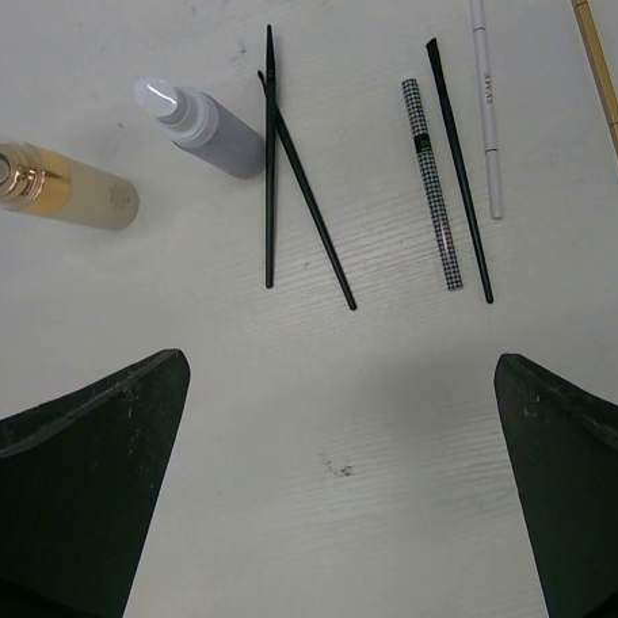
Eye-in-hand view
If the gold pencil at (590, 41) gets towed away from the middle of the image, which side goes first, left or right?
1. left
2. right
2
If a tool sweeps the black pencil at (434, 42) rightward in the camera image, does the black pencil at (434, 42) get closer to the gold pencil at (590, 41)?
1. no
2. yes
2
